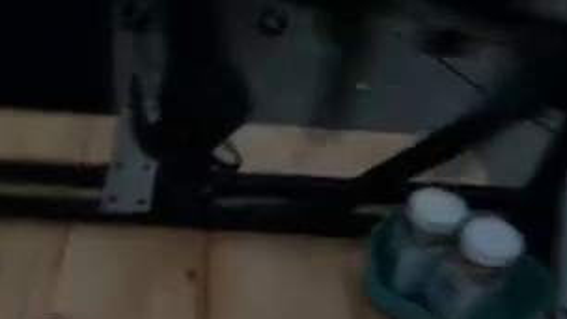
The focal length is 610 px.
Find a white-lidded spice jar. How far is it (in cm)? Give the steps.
Location: (472, 269)
Opposite edges: (434, 313), (506, 223)
Apparent size = √((506 - 434)² + (313 - 223)²) = 115 px
True size ≈ 9.9 cm
Distance = focal length × true size / apparent size = 610 × 9.9 / 115 = 52.5 cm
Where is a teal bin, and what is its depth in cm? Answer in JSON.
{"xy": [504, 318], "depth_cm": 53.9}
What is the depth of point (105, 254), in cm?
61.3
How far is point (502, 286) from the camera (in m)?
0.526
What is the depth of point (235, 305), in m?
0.575
